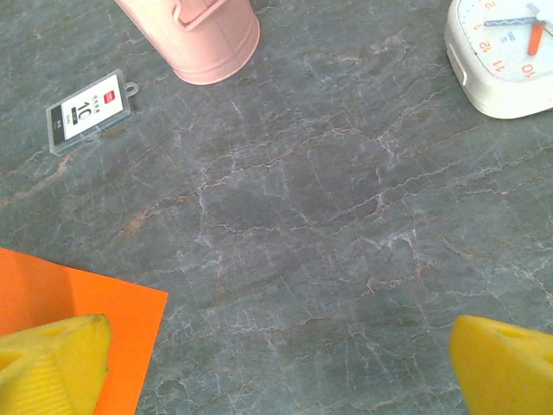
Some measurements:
1. Depth reading at pixel (359,144)? Use a full sentence.
From the viewpoint of this photo, pixel (359,144) is 248 mm away.
2. Between pixel (75,88) and pixel (476,184), what's the distance? Tell me briefly.
The distance from pixel (75,88) to pixel (476,184) is 383 mm.
3. Using depth, how far is pixel (448,26) from pixel (359,144)? Tell me briefly.
The distance from pixel (448,26) to pixel (359,144) is 95 mm.
4. I want to know how far pixel (340,146) is from the camera. Tell me briefly.
Looking through the camera, pixel (340,146) is about 251 mm away.
5. Is the gap between the camera and pixel (448,26) smaller than 420 mm? (yes/no)
Yes
6. Where along the depth axis is pixel (388,209), counting from the camera? Use a full sentence.
The distance between the camera and pixel (388,209) comes out to 229 mm.
7. depth from camera for pixel (476,184)
Use a full sentence.
In this image, the depth of pixel (476,184) is roughly 218 mm.
